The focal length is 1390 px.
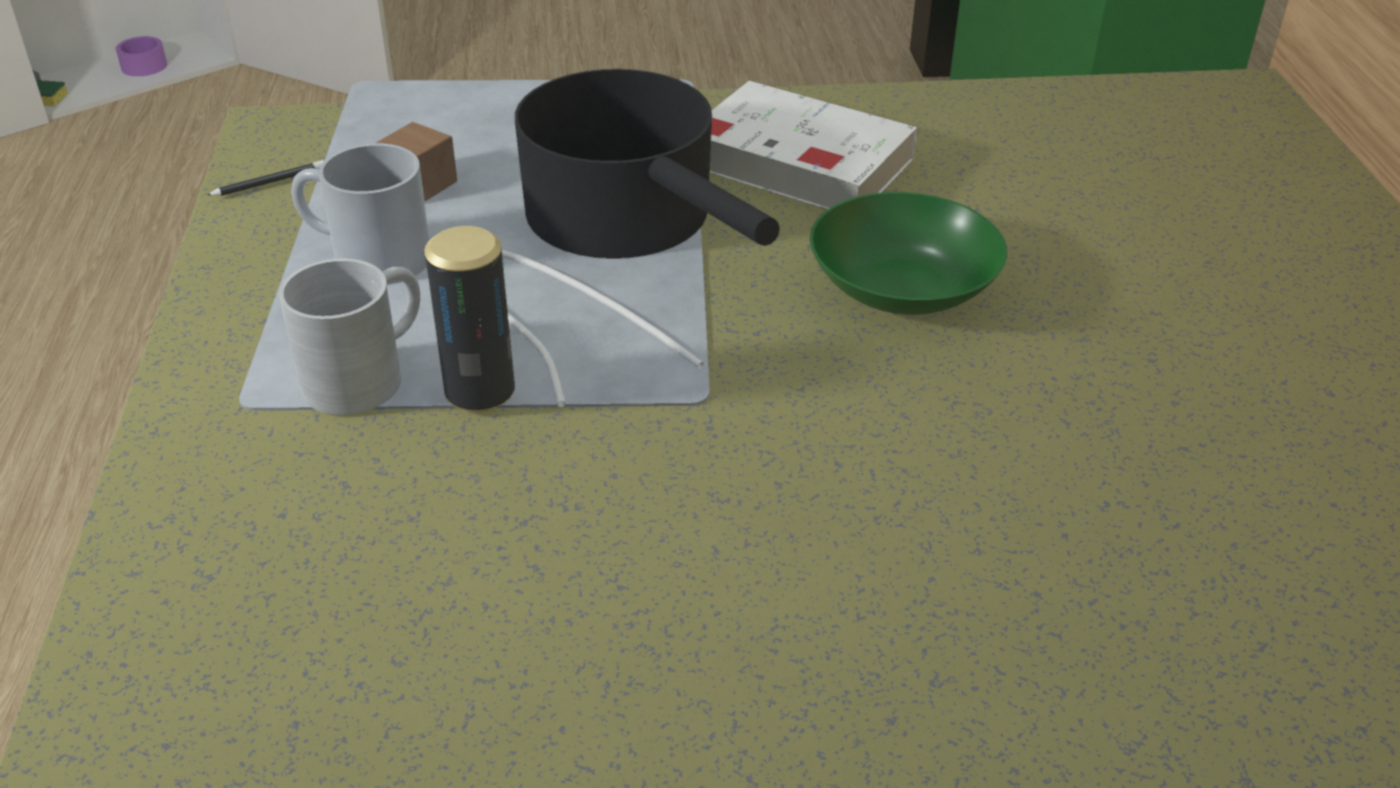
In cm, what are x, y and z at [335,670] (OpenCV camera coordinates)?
(-22.2, 16.8, 84.4)

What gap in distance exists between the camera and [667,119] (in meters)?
1.271

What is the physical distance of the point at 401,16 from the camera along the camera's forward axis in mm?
3229

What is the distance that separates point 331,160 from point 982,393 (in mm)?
560

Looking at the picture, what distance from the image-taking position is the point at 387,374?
3.373ft

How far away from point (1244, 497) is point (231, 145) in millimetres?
964

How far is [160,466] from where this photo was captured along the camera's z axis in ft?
3.232

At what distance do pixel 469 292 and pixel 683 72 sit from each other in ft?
7.086

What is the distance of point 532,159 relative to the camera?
116.1cm

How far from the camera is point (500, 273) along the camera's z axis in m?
0.969

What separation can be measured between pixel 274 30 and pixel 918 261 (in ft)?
7.039

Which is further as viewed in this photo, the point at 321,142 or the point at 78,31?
the point at 78,31

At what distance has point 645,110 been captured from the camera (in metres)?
1.276

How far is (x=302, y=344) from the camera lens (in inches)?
39.04

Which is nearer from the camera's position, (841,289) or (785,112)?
(841,289)

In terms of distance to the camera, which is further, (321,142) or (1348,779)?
(321,142)

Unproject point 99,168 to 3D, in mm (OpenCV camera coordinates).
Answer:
(-1161, -436, 2682)
